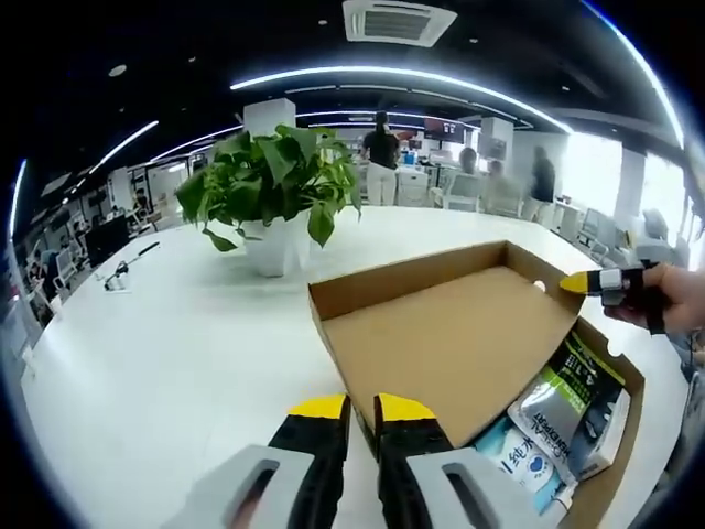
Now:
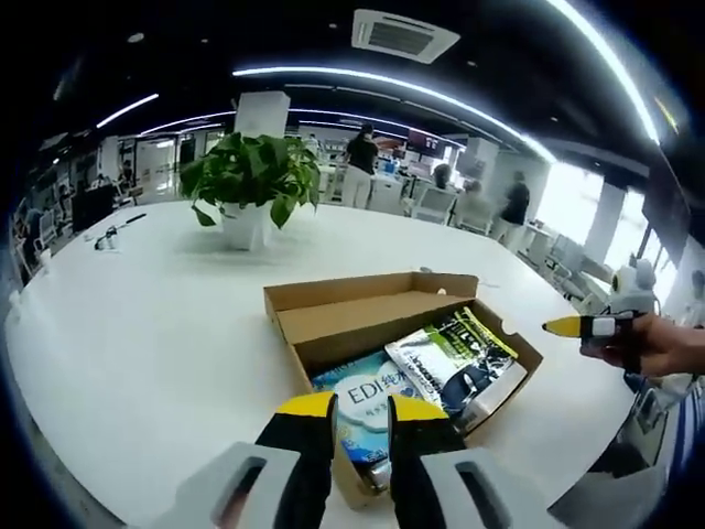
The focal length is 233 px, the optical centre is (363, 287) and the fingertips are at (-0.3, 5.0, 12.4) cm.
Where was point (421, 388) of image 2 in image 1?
[550, 453]
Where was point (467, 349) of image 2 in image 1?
[584, 388]
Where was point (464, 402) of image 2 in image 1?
[588, 455]
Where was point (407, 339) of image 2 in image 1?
[527, 395]
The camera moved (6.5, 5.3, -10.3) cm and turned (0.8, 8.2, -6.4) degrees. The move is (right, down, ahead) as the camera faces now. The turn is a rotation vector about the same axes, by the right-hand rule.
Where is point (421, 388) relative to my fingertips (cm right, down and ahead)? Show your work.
Match in image 1: (550, 453)
Lens distortion: too large to triangulate
Depth by eye ~ 23.4 cm
Right of the camera ~ 6.4 cm
Down from the camera ~ 11.1 cm
Offset = (right, down, depth) - fingertips = (6.4, 11.1, 23.4) - (-0.3, 5.0, 12.4) = (6.7, 6.1, 11.0) cm
If I closed now, would that point be between the fingertips? no
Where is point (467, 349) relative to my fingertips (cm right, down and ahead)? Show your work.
Match in image 1: (584, 388)
Lens distortion: too large to triangulate
Depth by eye ~ 27.6 cm
Right of the camera ~ 13.7 cm
Down from the camera ~ 8.2 cm
Offset = (right, down, depth) - fingertips = (13.7, 8.2, 27.6) - (-0.3, 5.0, 12.4) = (14.0, 3.2, 15.2) cm
If I closed now, would that point be between the fingertips? no
